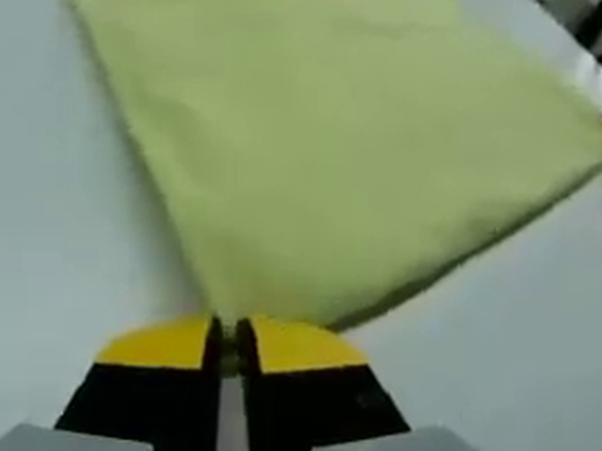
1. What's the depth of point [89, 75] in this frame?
6 inches
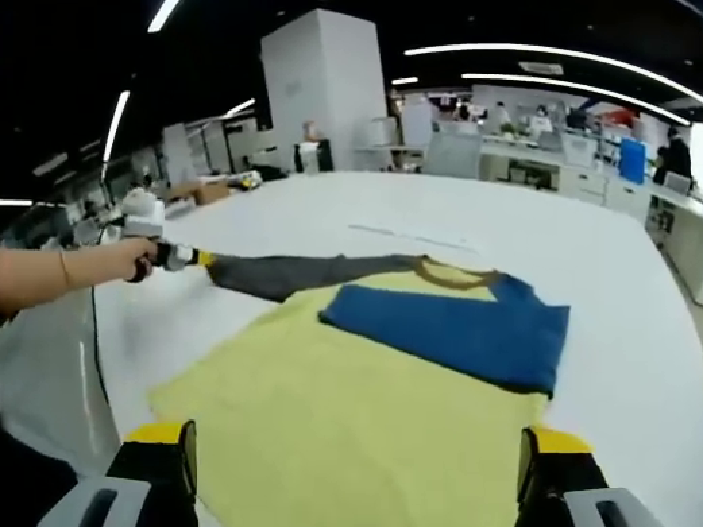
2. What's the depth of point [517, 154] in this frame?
78 inches
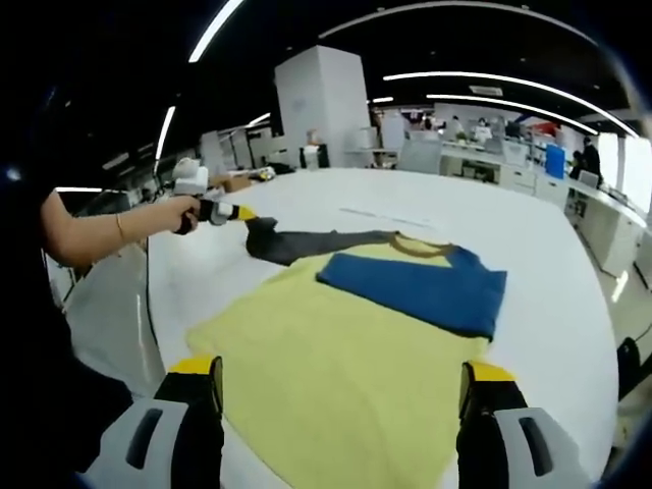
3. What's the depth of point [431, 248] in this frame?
15 inches
